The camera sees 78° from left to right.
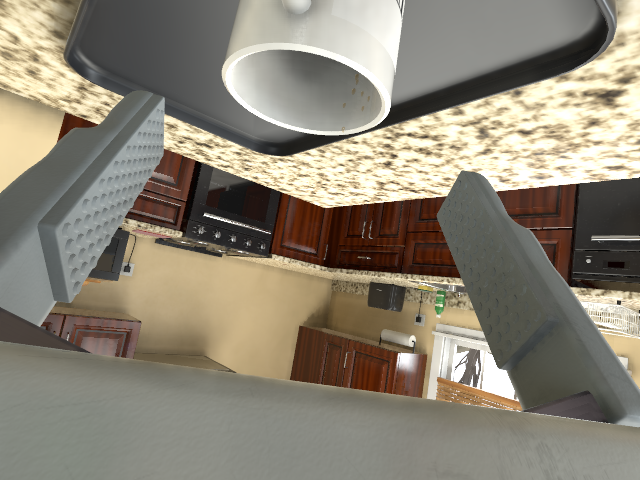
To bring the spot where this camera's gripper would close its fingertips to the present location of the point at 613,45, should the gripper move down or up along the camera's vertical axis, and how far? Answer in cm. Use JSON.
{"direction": "up", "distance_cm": 10.1}

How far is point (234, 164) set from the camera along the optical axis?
671mm

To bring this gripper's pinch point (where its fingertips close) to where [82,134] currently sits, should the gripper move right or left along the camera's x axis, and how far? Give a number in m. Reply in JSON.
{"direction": "left", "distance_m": 0.057}

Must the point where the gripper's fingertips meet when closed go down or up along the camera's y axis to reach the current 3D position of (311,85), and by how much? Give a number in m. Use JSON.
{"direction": "up", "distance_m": 0.061}

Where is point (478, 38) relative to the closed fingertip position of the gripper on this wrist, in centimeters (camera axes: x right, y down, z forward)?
(11.0, -11.0, 12.9)

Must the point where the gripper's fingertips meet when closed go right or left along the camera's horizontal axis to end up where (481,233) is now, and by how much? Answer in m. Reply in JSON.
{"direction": "right", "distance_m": 0.053}

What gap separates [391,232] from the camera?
8.294ft

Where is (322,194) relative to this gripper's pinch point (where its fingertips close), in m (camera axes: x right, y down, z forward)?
(0.007, -0.060, 0.621)

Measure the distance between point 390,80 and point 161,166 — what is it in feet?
7.07

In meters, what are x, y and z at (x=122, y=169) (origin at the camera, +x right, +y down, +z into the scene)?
(-0.050, -0.018, 0.101)

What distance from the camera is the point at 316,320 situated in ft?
11.74

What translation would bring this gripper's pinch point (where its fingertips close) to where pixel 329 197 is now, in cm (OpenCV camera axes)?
(2.0, -5.5, 63.4)

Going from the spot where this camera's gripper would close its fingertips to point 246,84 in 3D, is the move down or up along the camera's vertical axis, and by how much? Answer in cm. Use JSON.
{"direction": "up", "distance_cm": 5.2}

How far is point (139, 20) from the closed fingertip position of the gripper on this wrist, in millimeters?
270

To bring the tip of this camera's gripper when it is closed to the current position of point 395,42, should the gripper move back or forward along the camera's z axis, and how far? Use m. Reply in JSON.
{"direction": "forward", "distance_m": 0.033}

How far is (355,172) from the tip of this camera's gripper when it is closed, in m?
0.47

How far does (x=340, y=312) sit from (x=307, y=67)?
341.0 cm

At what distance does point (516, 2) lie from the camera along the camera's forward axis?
23.8cm

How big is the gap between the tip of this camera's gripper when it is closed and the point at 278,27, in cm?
5.7

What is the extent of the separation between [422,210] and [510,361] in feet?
7.73
